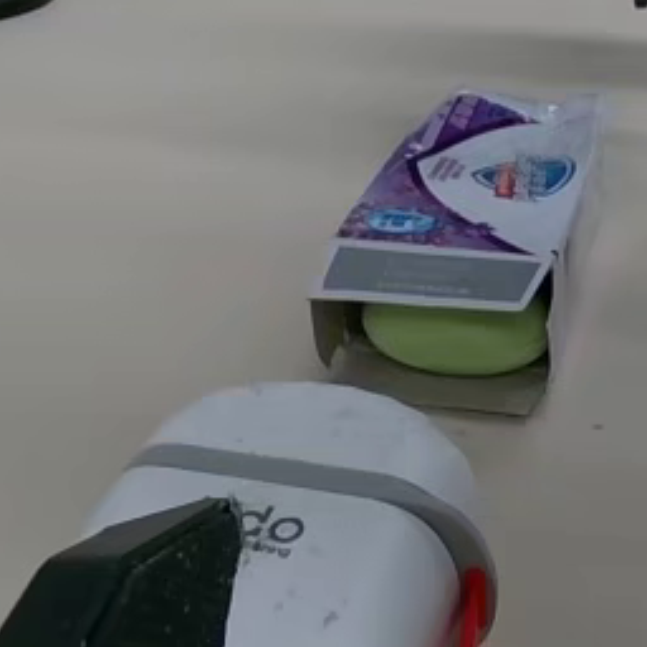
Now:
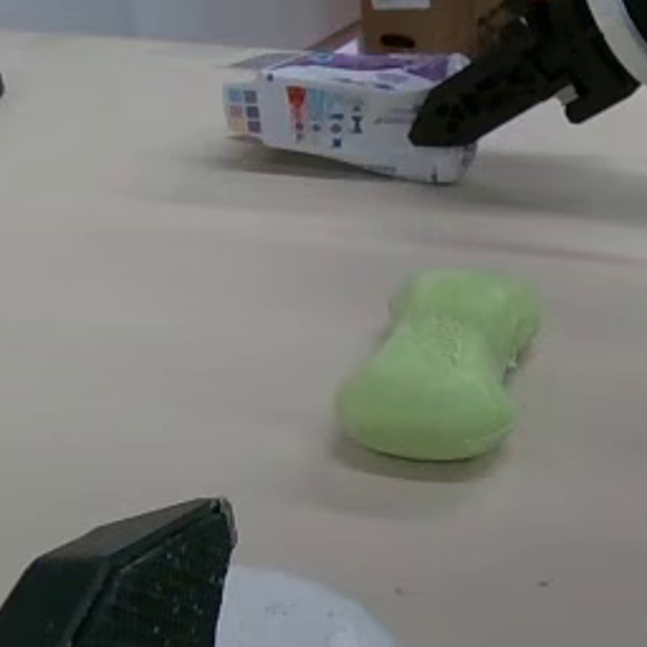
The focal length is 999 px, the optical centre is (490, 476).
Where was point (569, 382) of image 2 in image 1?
[623, 251]
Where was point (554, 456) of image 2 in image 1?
[609, 315]
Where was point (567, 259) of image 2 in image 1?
[620, 140]
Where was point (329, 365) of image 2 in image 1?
hidden
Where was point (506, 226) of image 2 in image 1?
hidden
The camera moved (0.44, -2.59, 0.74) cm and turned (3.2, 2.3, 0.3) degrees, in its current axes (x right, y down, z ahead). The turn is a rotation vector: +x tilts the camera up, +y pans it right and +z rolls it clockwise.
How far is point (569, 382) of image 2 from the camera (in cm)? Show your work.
Match in image 1: (623, 251)
Lens distortion: small
With the camera's turn undone = (623, 251) rotated by (-3.2, -2.3, -0.3) degrees = (580, 309)
Disparity in y = 309 - 382 = -73 px
Pixels from centre = 309 - 476 = -167 px
Depth = (focal length * move down - pixels from centre * move ahead) / disparity = (999 * (-2.59) - (-167) * 0.74) / (-73) = (-2587.41 - (-123.58)) / (-73) = -2463.83 / (-73) = 33.8 cm
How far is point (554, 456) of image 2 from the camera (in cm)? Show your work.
Match in image 1: (609, 315)
Lens distortion: small
With the camera's turn undone = (609, 315) rotated by (-3.2, -2.3, -0.3) degrees = (567, 372)
Disparity in y = 372 - 456 = -84 px
Pixels from centre = 372 - 476 = -104 px
Depth = (focal length * move down - pixels from centre * move ahead) / disparity = (999 * (-2.59) - (-104) * 0.74) / (-84) = (-2587.41 - (-76.96)) / (-84) = -2510.45 / (-84) = 29.9 cm
